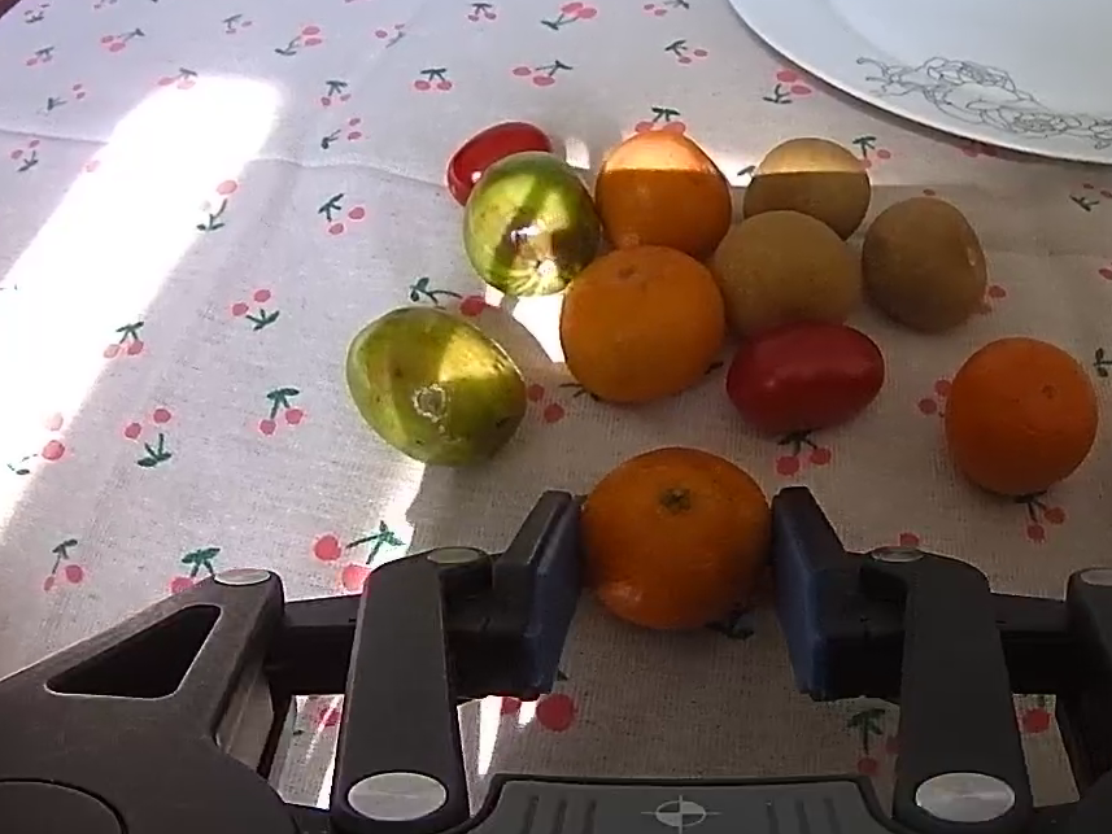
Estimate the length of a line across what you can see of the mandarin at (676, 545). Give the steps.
True size ≈ 3.0 cm
Endpoints: (676, 448), (676, 631)
Apparent size = 631 − 448 = 183 px
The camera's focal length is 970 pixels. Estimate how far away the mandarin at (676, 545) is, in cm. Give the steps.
Distance from the camera = focal length × true size / apparent size = 970 × 3.0 / 183 = 15.9 cm
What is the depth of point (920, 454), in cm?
18.7
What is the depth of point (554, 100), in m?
0.266
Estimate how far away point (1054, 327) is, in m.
0.209
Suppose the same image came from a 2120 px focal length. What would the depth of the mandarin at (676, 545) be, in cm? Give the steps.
Distance from the camera = focal length × true size / apparent size = 2120 × 3.0 / 183 = 34.8 cm
